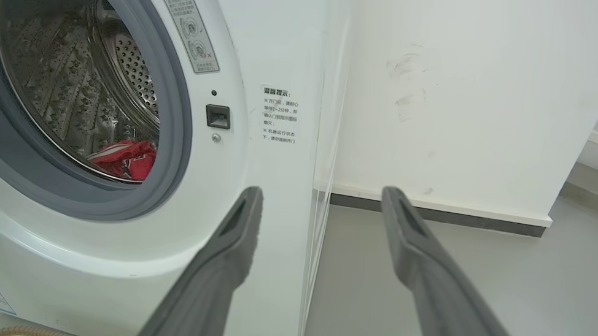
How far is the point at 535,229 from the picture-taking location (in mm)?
873

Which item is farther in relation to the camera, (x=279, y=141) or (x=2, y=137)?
(x=2, y=137)

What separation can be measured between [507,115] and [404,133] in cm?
26.4

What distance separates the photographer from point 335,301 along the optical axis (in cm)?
67.4

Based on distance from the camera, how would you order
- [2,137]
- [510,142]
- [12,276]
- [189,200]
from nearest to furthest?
[189,200] → [2,137] → [12,276] → [510,142]

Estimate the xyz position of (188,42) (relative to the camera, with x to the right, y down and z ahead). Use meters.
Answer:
(-0.096, -0.109, 0.272)

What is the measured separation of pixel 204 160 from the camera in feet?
1.07

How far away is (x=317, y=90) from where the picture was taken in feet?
0.81

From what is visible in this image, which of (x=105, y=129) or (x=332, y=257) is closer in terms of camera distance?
(x=105, y=129)

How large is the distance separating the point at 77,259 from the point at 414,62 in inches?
31.27

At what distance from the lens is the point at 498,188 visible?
2.780 feet

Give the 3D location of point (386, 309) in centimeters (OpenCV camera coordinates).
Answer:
(19.5, 31.8, 65.7)

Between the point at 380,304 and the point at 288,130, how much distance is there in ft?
1.86

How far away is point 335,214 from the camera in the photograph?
95.3 centimetres

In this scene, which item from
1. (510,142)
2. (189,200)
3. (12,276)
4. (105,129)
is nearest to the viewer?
(189,200)

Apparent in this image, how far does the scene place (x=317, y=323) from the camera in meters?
0.62

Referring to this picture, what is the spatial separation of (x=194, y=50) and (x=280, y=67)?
8.6 centimetres

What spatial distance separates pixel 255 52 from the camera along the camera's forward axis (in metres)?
0.24

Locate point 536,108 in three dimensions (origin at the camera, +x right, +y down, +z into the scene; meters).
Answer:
(0.605, -0.152, 0.731)

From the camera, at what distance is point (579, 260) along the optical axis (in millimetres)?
806

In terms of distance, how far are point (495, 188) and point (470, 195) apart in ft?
0.23

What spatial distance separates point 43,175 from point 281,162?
36.4 cm
